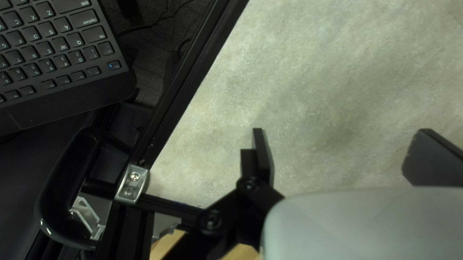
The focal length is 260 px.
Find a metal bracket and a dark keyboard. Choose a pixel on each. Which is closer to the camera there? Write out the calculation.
Metal bracket: at (131, 185), depth ~ 23.9 cm
Dark keyboard: at (60, 50), depth ~ 31.6 cm
Comparison: 23.9 < 31.6
Answer: metal bracket
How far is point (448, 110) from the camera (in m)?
0.273
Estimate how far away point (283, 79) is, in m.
0.217
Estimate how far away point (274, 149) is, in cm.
25.8
